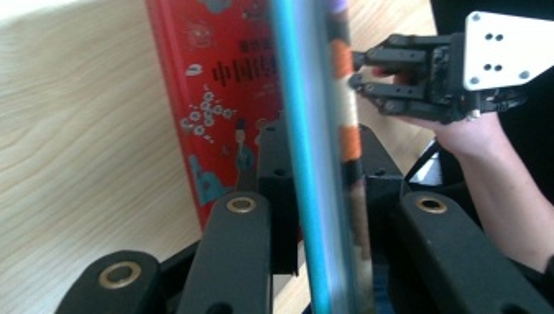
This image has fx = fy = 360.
Ranking pixel (109, 214) and pixel (500, 262) by depth, the farther comes out as pixel (109, 214).
The camera sees pixel (350, 288) at a depth of 0.07 meters.
Pixel (4, 107) lies at a distance from pixel (109, 214) of about 0.08 meters.
The camera sees pixel (158, 13) at a depth of 0.22 meters.
The range from the camera to pixel (4, 107) is 0.18 meters.
